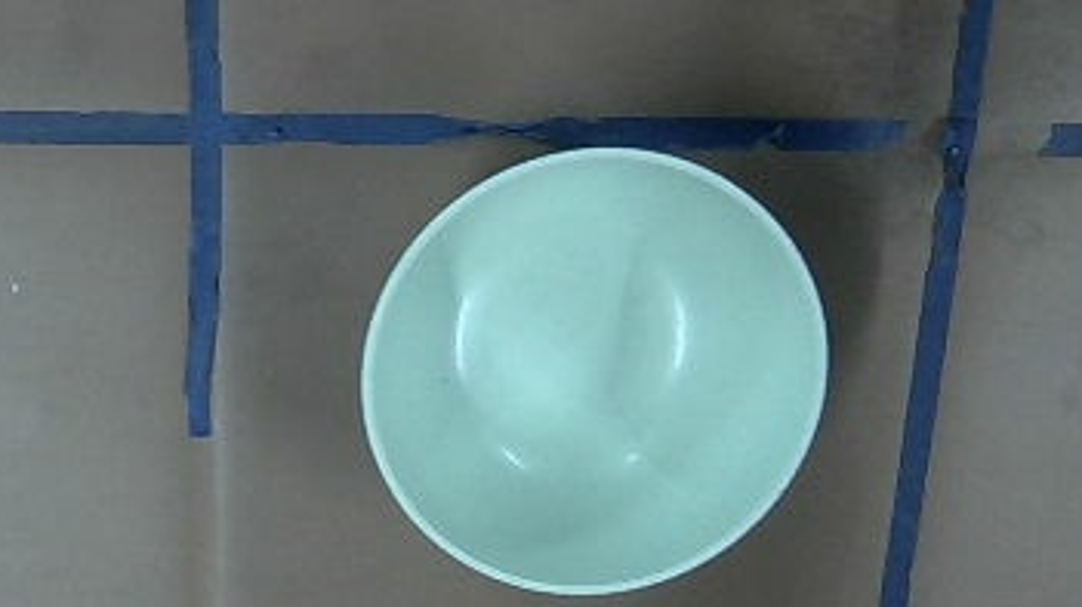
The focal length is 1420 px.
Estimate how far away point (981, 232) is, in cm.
45.8
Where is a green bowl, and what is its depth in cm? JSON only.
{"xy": [596, 340], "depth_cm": 46.3}
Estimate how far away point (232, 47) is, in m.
0.438
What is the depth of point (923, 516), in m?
0.485
